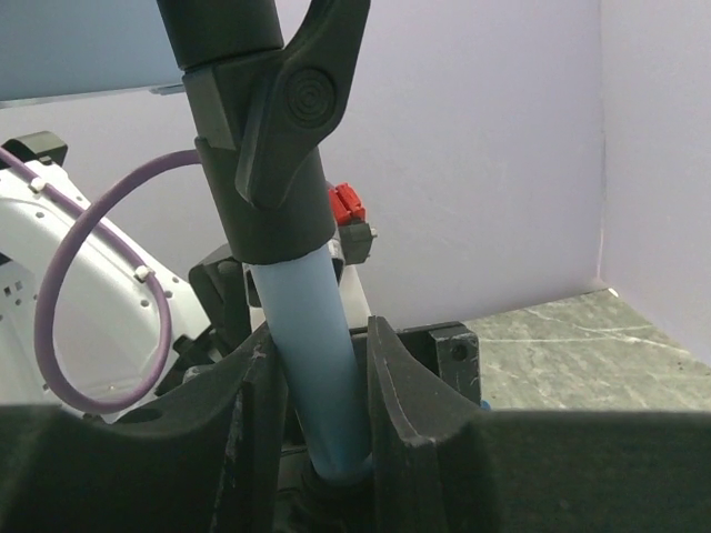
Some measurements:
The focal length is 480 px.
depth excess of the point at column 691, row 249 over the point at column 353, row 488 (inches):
18.0
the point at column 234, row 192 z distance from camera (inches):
4.2
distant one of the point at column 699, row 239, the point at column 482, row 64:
point at column 482, row 64
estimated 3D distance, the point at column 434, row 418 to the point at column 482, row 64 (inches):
27.2
